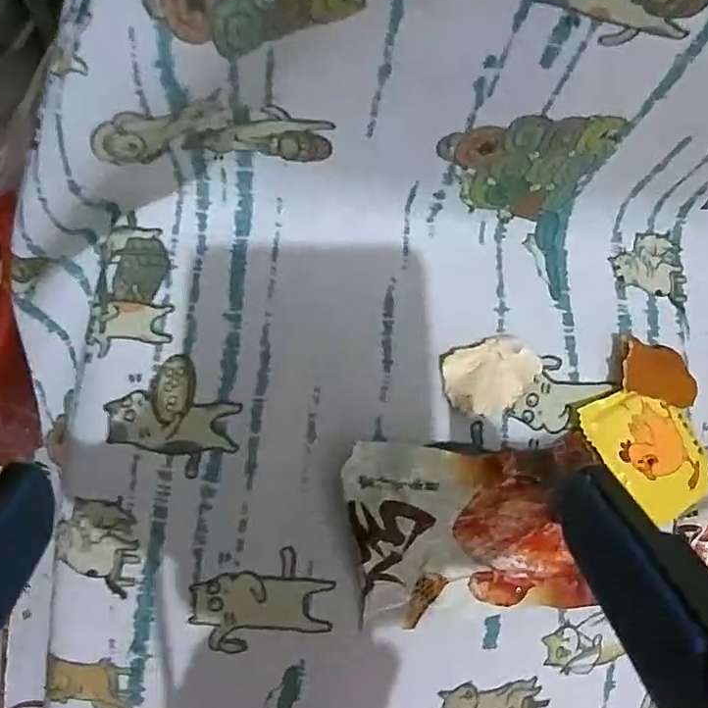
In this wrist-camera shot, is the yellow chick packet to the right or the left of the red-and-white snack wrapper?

Right.

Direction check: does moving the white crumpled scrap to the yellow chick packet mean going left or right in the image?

Right.

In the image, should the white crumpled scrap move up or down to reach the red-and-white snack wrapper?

Down.

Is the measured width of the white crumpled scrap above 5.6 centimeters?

No.

